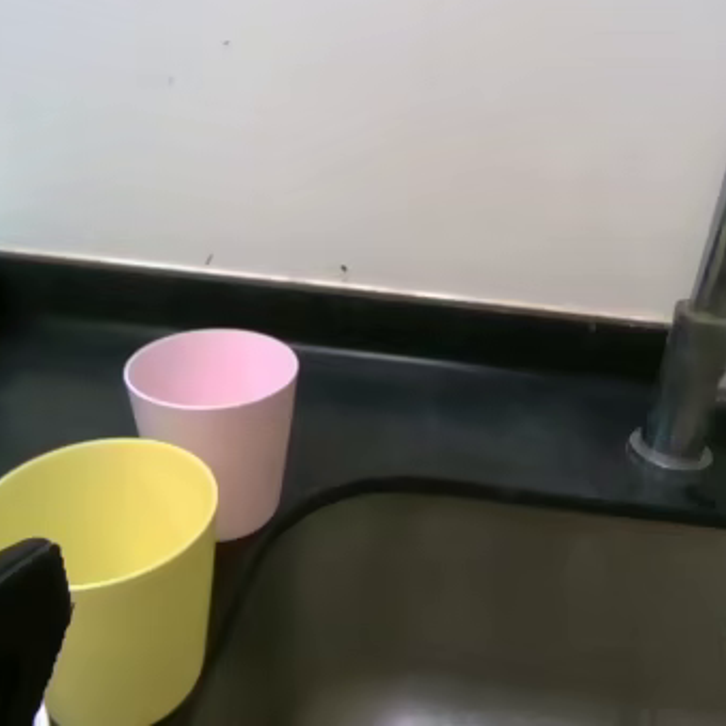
the yellow cup near [116, 498] distance along gripper axis (mm): 130
sideways move to the yellow cup near [116, 498] (mm; count right as positive): -112
fingertip plane to the pink cup near [210, 376] (mm): 216
left/right shift for the faucet near [709, 376] (mm; use signs: + is right): 168
the pink cup near [210, 376] lateral side relative to the gripper: left
the faucet near [709, 376] ahead of fingertips along the approach axis (mm): 271
